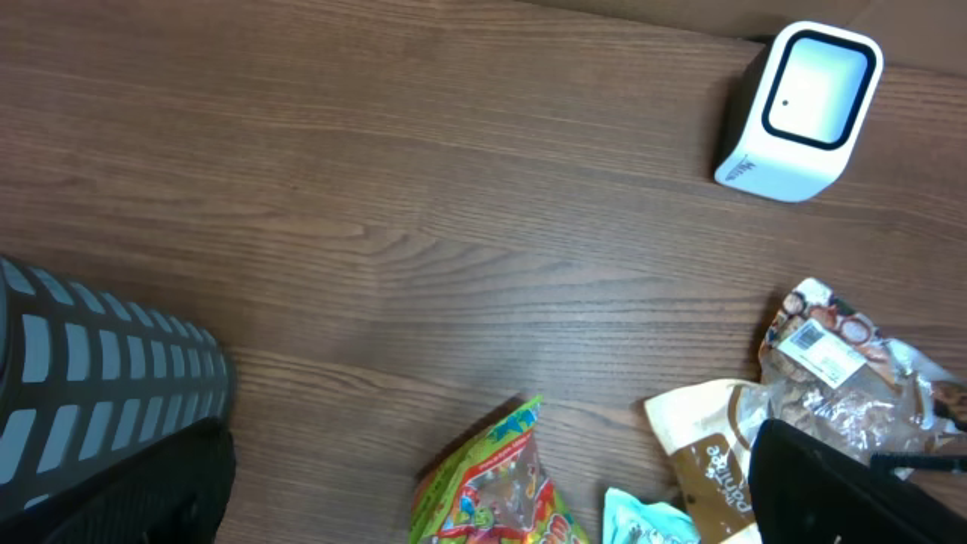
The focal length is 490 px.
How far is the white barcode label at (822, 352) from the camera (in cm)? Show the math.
Real size ≈ 3.5 cm
Opposite edges: (810, 370), (835, 336)
Size in the image = √((835 − 810)² + (370 − 336)²) = 42 px
Depth = focal length × real size / size in the image = 490 × 3.5 / 42 = 40.8 cm
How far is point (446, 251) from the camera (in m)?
0.44
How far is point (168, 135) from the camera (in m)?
0.45
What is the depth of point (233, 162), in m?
0.45
